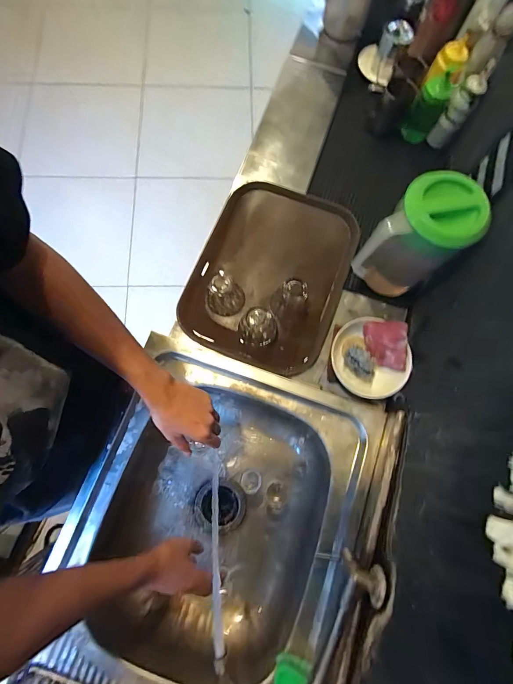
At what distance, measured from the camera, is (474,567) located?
1.037ft

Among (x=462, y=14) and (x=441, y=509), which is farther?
(x=462, y=14)

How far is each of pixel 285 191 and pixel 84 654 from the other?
946 mm

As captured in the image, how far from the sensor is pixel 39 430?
1.238 ft

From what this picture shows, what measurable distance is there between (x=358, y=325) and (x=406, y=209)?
220mm

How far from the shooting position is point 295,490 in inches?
27.31

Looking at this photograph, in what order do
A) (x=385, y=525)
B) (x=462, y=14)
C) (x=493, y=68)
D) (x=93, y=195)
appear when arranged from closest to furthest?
(x=385, y=525), (x=493, y=68), (x=462, y=14), (x=93, y=195)

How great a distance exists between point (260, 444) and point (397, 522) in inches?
12.47

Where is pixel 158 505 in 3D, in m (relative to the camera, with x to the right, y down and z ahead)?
(-0.214, 0.357, 0.689)

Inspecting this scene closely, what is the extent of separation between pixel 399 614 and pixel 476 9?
118.6cm

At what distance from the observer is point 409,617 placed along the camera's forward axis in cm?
38.1

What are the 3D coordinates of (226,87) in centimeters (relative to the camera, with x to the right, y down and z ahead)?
(-18.0, -154.4, 191.0)

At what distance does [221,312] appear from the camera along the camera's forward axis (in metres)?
0.645

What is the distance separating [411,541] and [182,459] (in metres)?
0.462

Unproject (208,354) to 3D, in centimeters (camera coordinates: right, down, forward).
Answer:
(-9.6, 2.4, 63.5)

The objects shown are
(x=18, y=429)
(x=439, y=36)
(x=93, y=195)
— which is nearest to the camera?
(x=18, y=429)

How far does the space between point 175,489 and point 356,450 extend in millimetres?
392

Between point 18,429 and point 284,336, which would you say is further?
point 284,336

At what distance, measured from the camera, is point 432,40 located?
0.832m

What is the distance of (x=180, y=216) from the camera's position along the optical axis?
1842mm

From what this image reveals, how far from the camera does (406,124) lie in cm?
75.6

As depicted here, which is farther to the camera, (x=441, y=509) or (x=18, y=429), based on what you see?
(x=441, y=509)

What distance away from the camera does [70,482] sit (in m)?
0.524
